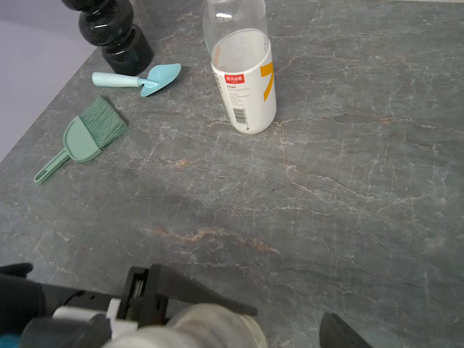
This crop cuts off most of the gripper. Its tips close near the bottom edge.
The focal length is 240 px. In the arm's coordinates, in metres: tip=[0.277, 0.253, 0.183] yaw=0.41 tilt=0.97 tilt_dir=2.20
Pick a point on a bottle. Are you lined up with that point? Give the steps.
Bottle: pixel (233, 11)
Where the gripper would land if lowered vertically: (264, 327)
Offset right in the image: about 0.012 m, after correcting for the viewing angle (in raw pixels, the point is left of the landing spot)
Offset up in the image: about 0.236 m
Image right, in the arm's axes = (cos(yaw), sin(yaw)) = (cos(0.41), sin(0.41)) = (0.917, 0.399)
Image up, in the arm's axes = (-sin(yaw), cos(yaw)) = (-0.399, 0.917)
Move = offset right * image right + offset up * image up = 0.012 * (0.917, 0.399) + 0.236 * (-0.399, 0.917) = (-0.083, 0.221) m
Goal = tip + move = (0.277, 0.253) + (-0.083, 0.221) = (0.194, 0.474) m
Length of the move = sqrt((-0.083)^2 + 0.221^2) = 0.236 m
Lined up (within 0.02 m)? 0.236 >= 0.02, so no
